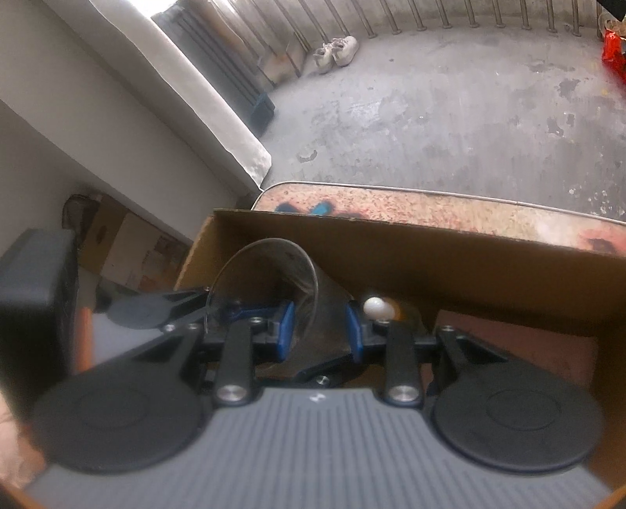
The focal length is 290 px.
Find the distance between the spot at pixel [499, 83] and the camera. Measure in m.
Roughly 0.827 m.
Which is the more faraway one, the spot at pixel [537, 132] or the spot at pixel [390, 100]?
The spot at pixel [390, 100].
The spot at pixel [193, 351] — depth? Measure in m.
Roughly 0.071 m.
